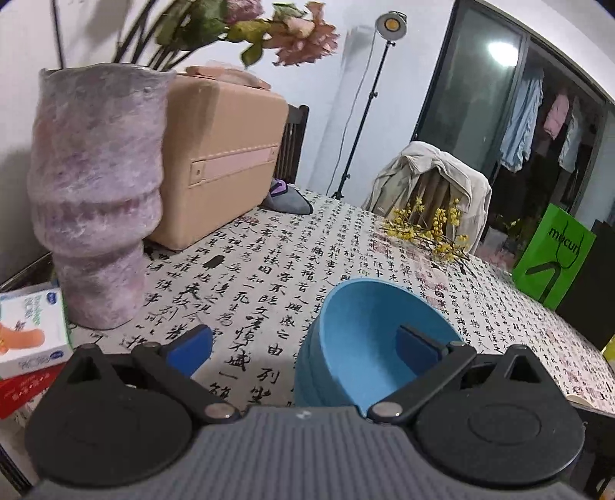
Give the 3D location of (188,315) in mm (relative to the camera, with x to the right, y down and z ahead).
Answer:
(-129, 66, 299)

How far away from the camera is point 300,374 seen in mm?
179

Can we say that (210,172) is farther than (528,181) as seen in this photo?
No

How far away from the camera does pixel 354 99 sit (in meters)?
1.637

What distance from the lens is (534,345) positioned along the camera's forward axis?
1.436 ft

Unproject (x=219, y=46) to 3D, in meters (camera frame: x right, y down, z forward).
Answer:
(-0.178, -0.440, 0.467)

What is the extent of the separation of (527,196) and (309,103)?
3.278 metres

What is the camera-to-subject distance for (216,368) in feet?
0.828

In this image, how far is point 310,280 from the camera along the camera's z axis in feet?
1.405

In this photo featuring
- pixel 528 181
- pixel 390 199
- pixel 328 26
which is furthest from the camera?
pixel 528 181

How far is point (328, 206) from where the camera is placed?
74.2cm

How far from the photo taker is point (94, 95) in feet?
0.423

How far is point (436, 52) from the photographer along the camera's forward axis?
1.495 metres

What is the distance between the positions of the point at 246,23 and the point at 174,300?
303mm

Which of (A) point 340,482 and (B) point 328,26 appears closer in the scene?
(A) point 340,482

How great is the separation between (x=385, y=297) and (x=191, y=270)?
25.2 cm

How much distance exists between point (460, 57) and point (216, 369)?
7.912 ft

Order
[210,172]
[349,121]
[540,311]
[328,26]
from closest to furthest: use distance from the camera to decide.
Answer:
[328,26] < [210,172] < [540,311] < [349,121]

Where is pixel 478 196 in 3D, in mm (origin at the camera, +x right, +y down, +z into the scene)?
(858, -296, 1213)

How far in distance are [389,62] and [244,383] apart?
76.91 inches

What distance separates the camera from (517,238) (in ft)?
10.683

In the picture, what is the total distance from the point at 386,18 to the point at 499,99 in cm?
111.2

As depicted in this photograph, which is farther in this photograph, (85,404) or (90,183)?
(90,183)
